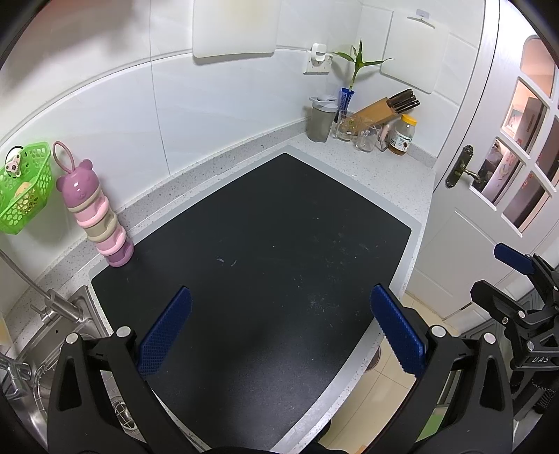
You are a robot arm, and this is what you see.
Of the spot at pixel (241, 165) and the spot at pixel (139, 184), the shallower in depth is the spot at pixel (139, 184).
As the crow flies, the spot at pixel (299, 270) to the spot at pixel (260, 213) is 15.9 cm.
Going straight from the spot at pixel (401, 96) to the spot at pixel (139, 184) covers 86.4 cm.
The spot at pixel (260, 213) lies at roughly 47.5 cm from the camera.
